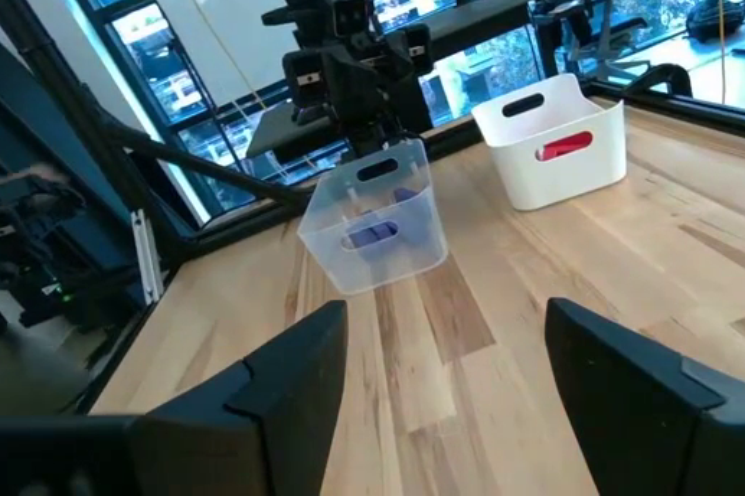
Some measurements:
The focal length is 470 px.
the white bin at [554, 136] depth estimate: 17.9 inches
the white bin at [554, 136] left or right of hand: right
